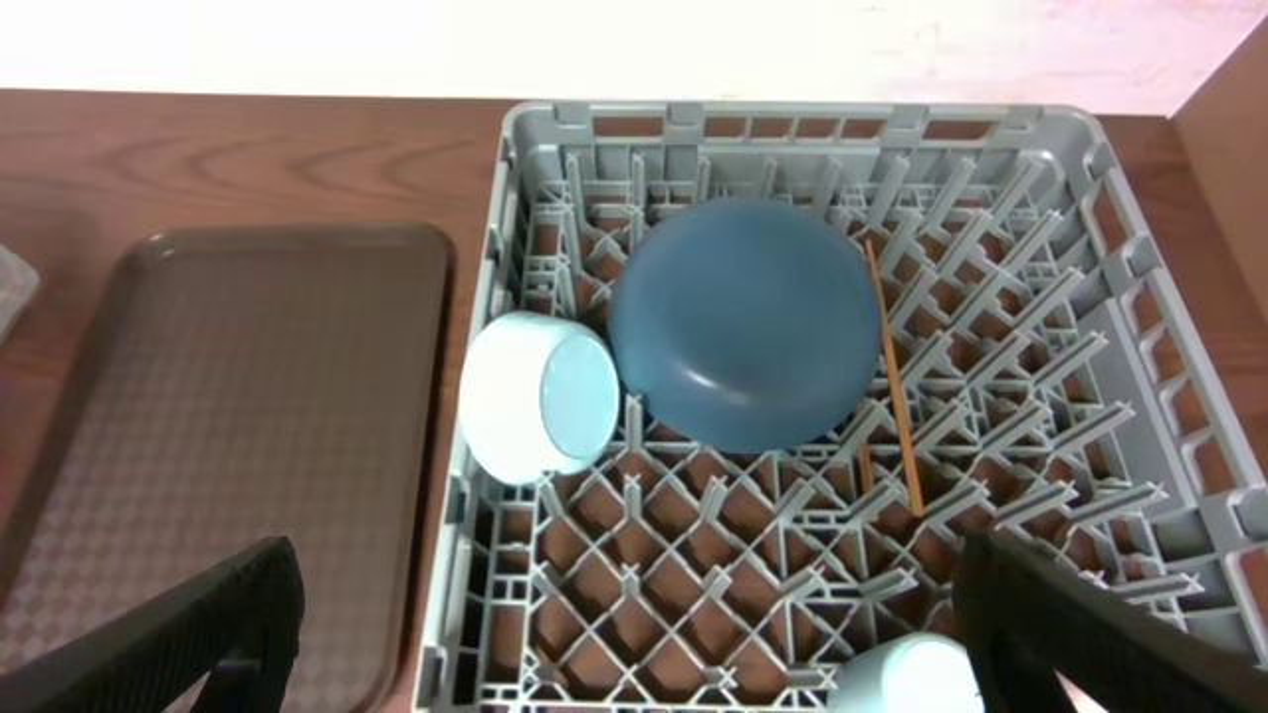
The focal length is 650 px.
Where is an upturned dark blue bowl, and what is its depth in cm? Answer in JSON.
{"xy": [749, 315], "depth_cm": 43.0}
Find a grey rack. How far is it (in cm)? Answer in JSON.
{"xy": [1169, 298], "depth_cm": 44.1}
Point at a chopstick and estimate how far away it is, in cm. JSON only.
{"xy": [896, 403], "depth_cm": 48.6}
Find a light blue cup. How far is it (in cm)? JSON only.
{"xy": [539, 397], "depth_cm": 39.3}
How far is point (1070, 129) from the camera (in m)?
0.526
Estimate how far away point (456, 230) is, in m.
0.599
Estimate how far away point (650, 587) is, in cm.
44.7
